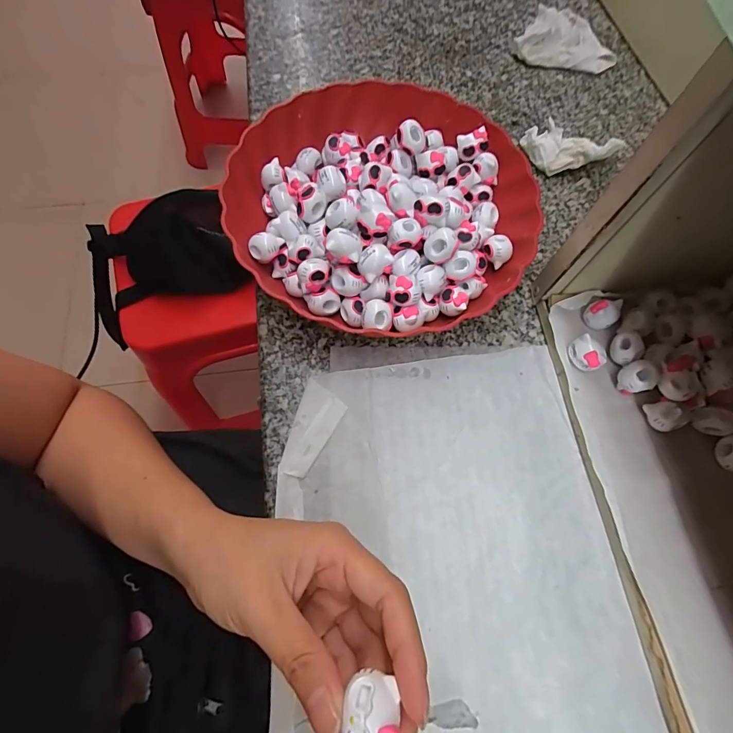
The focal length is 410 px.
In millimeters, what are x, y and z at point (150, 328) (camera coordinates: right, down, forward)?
(-319, -57, 599)

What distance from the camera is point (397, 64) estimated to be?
0.464m

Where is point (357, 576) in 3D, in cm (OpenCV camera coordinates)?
(-0.4, 8.7, 16.9)

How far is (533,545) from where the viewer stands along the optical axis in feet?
0.885

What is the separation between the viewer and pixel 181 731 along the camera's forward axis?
27.6cm

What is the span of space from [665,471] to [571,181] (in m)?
0.283

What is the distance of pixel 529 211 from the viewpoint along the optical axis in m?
0.326

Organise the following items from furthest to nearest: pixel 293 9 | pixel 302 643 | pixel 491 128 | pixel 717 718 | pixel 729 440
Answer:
pixel 293 9 > pixel 491 128 > pixel 729 440 > pixel 717 718 > pixel 302 643

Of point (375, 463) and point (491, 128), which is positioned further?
point (491, 128)

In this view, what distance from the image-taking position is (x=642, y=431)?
0.288 meters

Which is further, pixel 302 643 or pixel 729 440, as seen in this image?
pixel 729 440

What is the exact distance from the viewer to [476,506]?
277mm

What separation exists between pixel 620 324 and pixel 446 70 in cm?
35.6

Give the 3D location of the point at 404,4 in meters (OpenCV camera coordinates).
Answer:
(0.048, -0.455, 0.511)

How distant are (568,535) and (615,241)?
19.6cm

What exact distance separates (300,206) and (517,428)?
23.3cm

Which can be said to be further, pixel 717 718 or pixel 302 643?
pixel 717 718

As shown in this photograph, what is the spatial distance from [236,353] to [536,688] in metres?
0.575

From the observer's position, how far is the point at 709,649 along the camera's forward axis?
0.241 metres

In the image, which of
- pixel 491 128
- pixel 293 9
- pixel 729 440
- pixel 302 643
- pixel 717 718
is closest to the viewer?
pixel 302 643

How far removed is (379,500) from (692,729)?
20.9cm

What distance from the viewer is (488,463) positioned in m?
0.289

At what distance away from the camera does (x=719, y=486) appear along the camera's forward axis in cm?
28.0
